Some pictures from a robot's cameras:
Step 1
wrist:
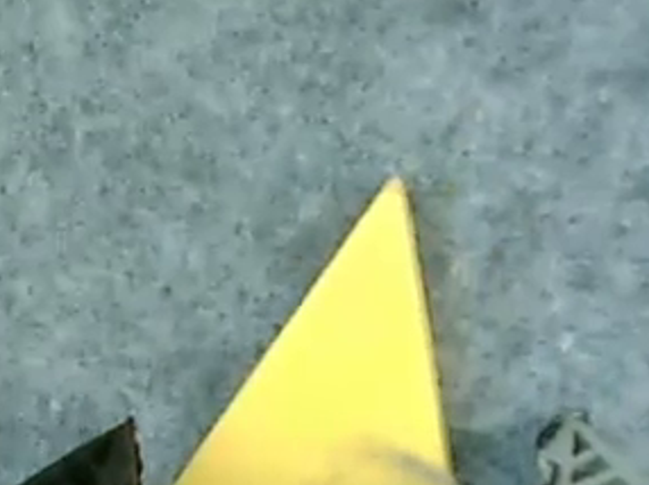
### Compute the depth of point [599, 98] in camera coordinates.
4.4 inches

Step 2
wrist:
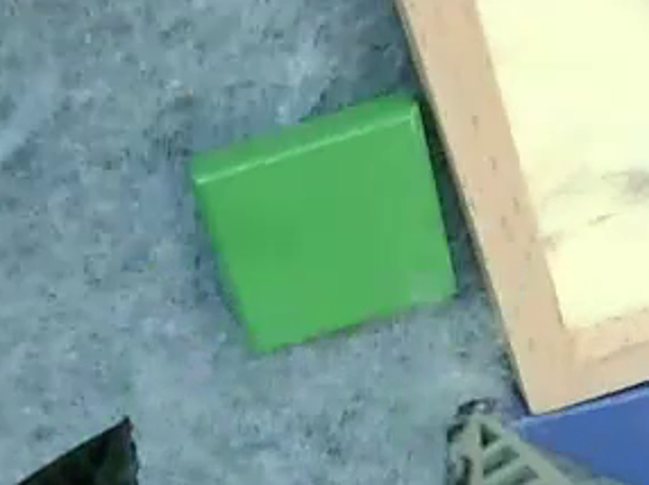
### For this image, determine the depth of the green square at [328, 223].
6.2 inches

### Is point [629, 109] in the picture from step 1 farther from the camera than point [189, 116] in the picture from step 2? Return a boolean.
false

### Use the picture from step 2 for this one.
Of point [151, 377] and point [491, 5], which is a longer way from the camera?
point [151, 377]

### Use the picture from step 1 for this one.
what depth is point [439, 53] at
4.5 inches

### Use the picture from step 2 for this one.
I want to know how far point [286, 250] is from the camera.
6.2 inches

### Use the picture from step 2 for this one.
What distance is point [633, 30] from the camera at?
6.2 inches

